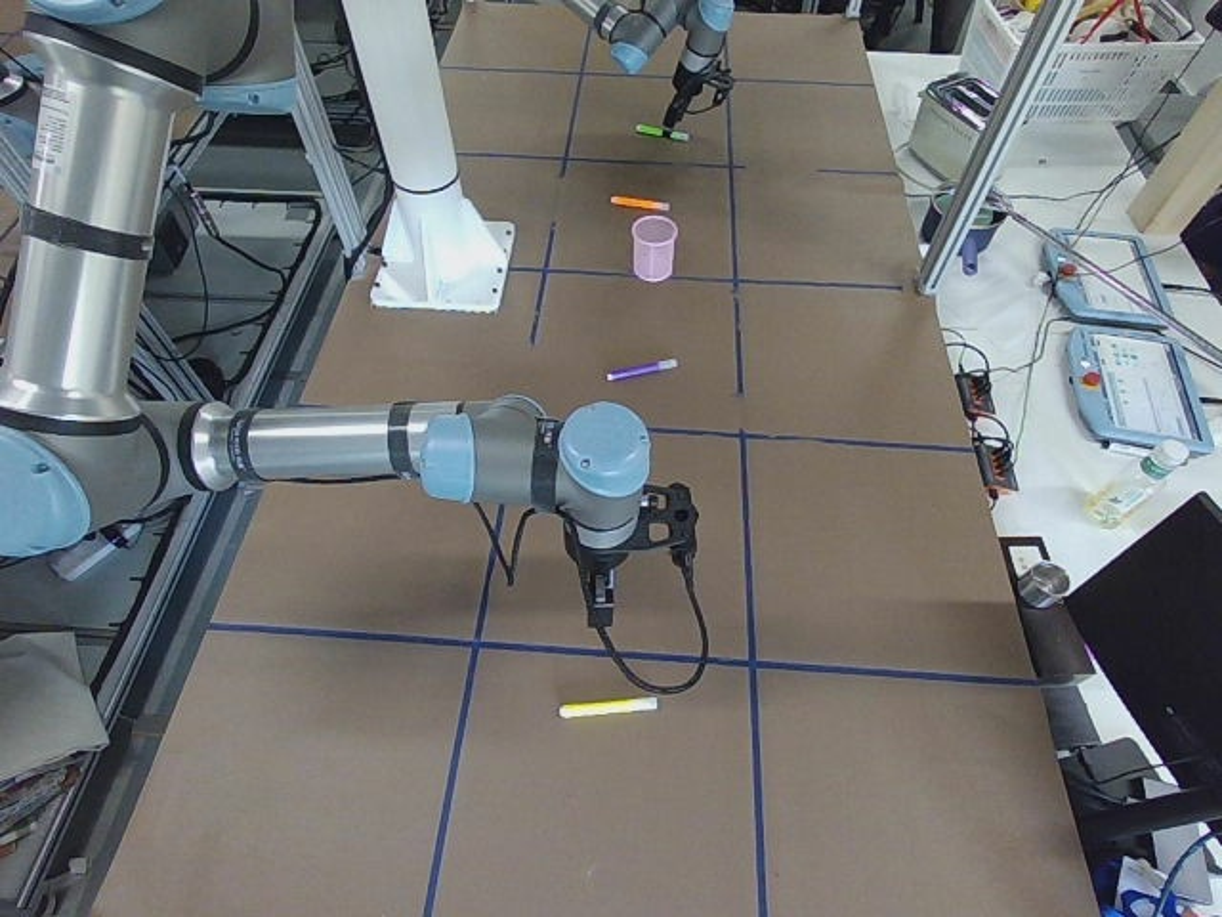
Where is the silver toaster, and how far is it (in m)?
(951, 111), 1.770 m
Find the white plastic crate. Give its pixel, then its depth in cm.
(1116, 60), 184.4 cm
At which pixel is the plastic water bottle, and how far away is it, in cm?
(1129, 486), 118.1 cm
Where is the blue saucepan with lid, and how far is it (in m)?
(991, 211), 1.625 m
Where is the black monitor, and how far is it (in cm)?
(1150, 619), 85.7 cm
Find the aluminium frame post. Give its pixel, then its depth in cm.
(1009, 127), 112.9 cm
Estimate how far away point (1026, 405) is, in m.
1.401
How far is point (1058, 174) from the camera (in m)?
1.864
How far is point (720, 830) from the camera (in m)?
0.889
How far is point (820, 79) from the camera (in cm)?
194.8
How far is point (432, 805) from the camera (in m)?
0.905
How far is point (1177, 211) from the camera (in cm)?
166.7
